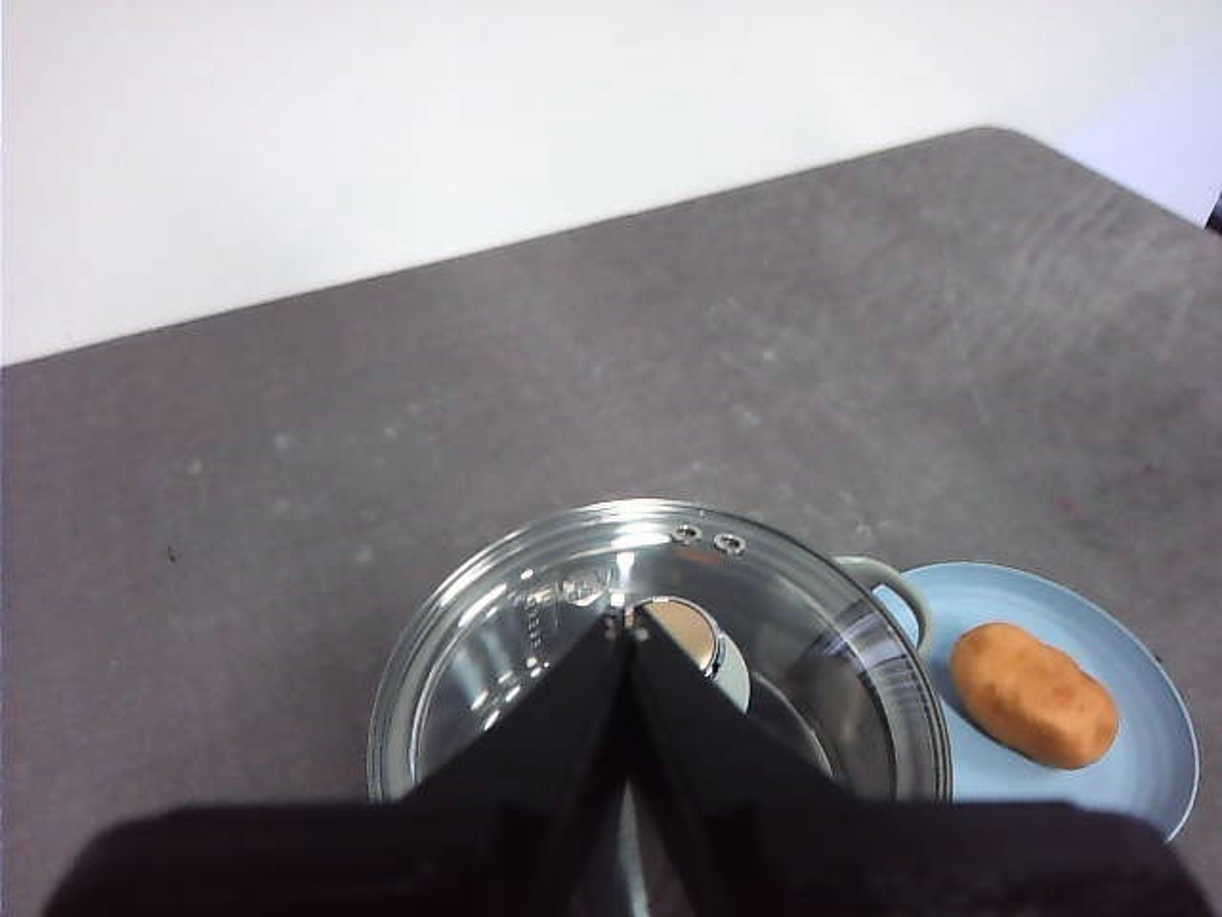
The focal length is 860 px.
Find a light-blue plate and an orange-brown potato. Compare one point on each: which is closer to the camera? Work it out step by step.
Light-blue plate: pixel (1142, 692), depth: about 51.9 cm
Orange-brown potato: pixel (1035, 692), depth: about 46.9 cm
Comparison: 46.9 < 51.9
Closer to the camera: orange-brown potato
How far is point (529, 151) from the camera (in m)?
0.837
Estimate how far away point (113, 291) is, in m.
0.747
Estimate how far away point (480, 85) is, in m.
0.771
